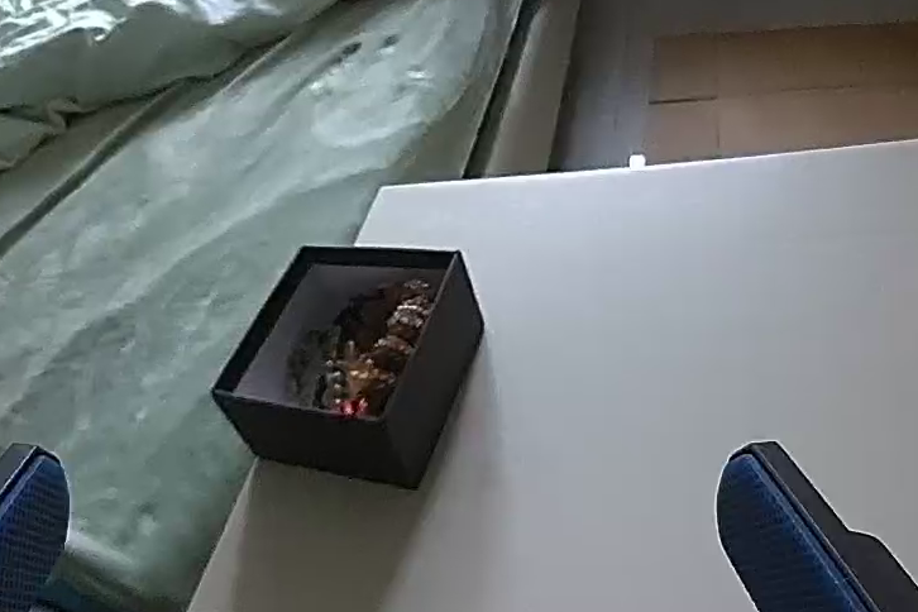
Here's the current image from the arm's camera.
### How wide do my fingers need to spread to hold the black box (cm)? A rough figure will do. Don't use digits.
Twelve centimetres.

